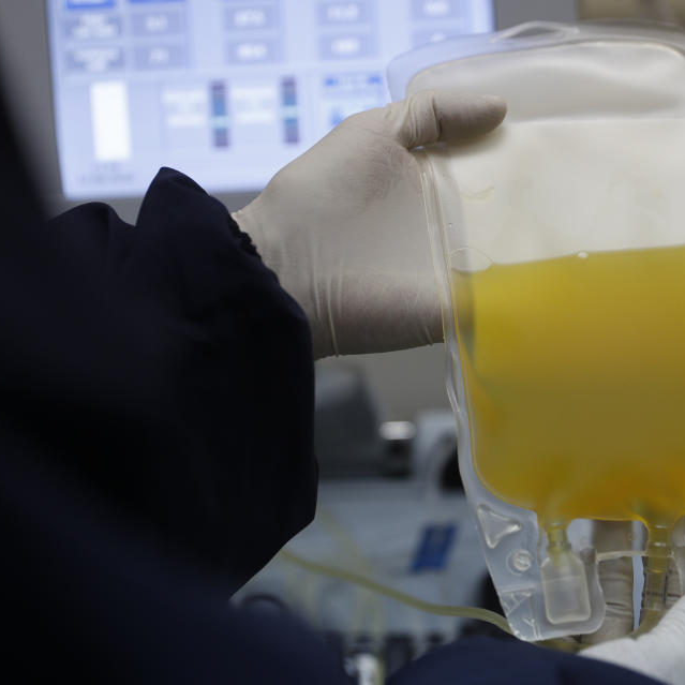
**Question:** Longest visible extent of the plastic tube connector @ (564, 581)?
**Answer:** 3.3 centimetres

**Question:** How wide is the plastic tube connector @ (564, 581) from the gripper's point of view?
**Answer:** 1.6 centimetres

